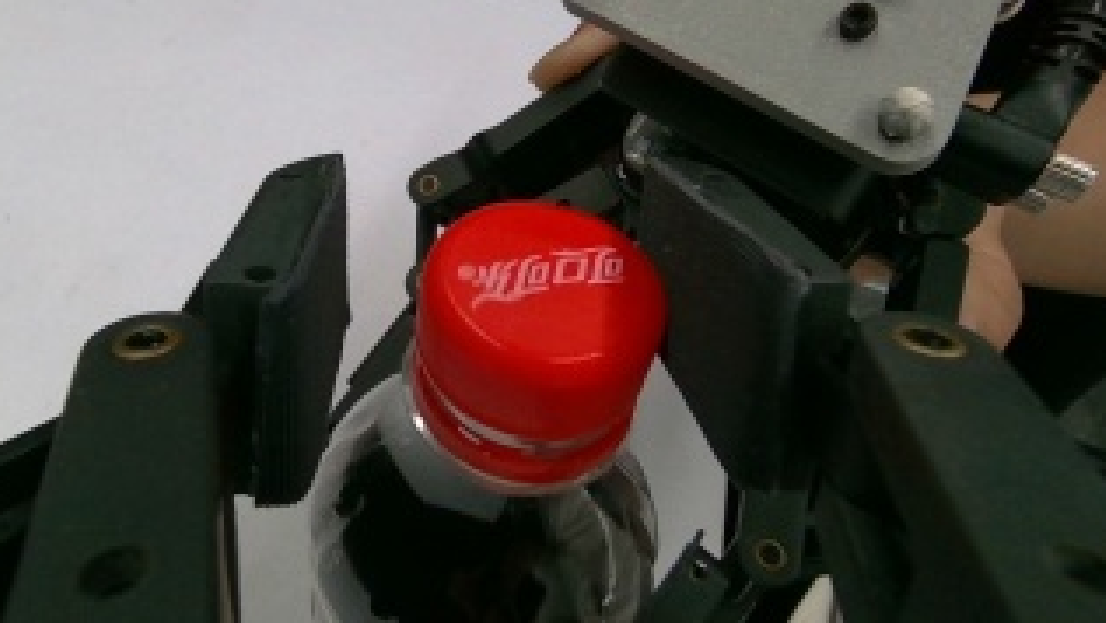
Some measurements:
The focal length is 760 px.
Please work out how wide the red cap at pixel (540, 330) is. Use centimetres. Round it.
~3 cm.
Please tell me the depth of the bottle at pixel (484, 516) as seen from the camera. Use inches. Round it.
~4 in.
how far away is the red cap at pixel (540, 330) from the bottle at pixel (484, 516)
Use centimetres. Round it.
~3 cm.
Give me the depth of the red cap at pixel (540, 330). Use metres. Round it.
~0.08 m.
